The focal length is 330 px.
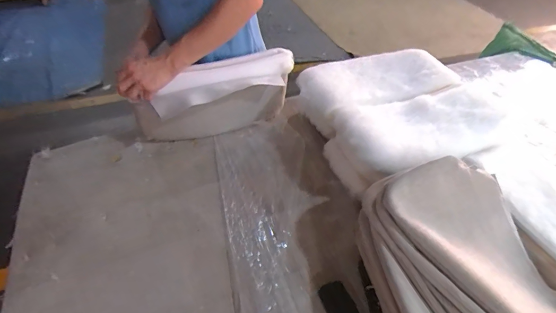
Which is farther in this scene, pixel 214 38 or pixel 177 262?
pixel 214 38

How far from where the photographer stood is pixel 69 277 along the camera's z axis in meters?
0.64

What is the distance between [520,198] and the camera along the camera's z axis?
693mm

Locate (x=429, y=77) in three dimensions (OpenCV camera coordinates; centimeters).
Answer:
(44.9, -23.3, 96.7)

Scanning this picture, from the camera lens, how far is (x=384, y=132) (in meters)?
0.76

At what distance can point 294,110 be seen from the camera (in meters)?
1.07

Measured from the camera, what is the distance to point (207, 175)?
2.827 feet

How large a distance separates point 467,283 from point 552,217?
31.3 cm

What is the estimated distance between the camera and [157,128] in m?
0.90

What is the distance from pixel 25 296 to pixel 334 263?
1.956 feet

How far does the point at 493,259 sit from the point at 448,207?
124 millimetres

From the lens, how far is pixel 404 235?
0.58 meters

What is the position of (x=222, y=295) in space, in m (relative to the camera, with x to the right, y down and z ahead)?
(-0.109, 0.270, 0.633)

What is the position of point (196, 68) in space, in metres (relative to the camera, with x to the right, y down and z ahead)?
(-0.211, -0.227, 0.844)

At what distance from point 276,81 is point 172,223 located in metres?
0.48

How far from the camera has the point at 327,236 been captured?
2.443 feet

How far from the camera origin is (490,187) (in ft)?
2.15

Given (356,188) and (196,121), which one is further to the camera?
(196,121)

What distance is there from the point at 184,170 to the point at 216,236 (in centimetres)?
23.9

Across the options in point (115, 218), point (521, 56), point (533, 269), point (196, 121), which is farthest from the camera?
point (521, 56)

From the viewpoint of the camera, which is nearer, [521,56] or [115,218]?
[115,218]

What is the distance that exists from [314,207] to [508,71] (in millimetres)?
1185

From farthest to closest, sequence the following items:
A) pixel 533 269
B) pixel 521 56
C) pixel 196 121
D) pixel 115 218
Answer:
1. pixel 521 56
2. pixel 196 121
3. pixel 115 218
4. pixel 533 269
